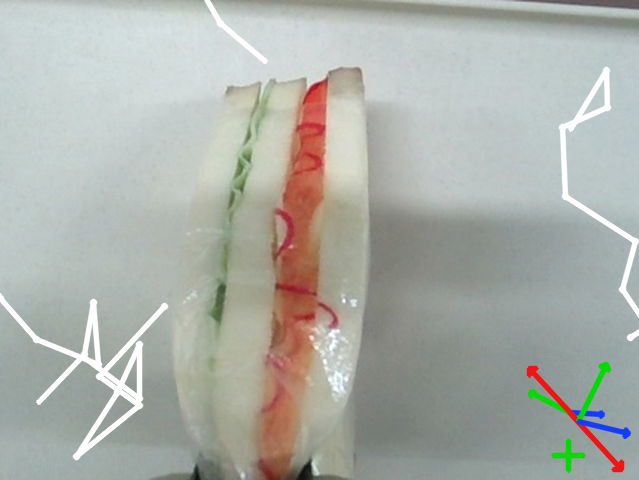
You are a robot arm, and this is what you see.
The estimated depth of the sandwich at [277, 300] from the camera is 13.8 cm.
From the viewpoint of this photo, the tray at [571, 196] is 24.2 cm away.
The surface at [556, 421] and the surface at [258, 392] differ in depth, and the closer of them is the surface at [258, 392].
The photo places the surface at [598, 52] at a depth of 23.0 cm.
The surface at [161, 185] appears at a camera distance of 23.7 cm.
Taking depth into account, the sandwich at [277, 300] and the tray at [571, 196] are 15.8 cm apart.
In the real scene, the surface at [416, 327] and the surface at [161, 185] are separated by 12.4 cm, point to point.
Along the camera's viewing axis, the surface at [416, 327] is 25.1 cm out.
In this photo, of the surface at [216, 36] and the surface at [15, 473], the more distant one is the surface at [15, 473].
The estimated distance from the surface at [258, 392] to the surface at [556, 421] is 18.8 cm.
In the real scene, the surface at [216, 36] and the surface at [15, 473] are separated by 21.7 cm, point to point.
